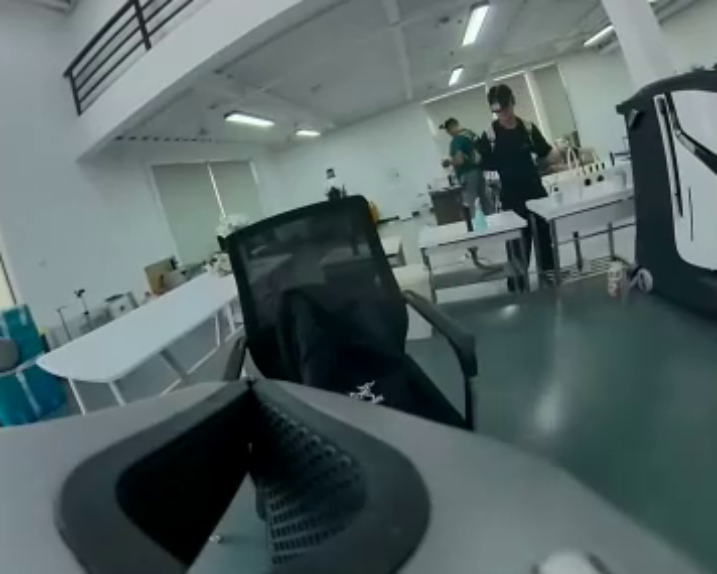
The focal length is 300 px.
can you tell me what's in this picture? it's a tilted view of a bright white room with a dark green floor, a black mesh office chair up close, white tables, and two people standing in the back.
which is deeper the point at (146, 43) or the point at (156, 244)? The point at (156, 244)
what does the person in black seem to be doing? standing by the white tables
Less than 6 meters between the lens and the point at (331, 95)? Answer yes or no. Yes
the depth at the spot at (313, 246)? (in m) ~0.94 meters
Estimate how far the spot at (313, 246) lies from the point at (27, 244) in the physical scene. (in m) ~3.44 meters
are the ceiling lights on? yes, the ceiling lights are on.
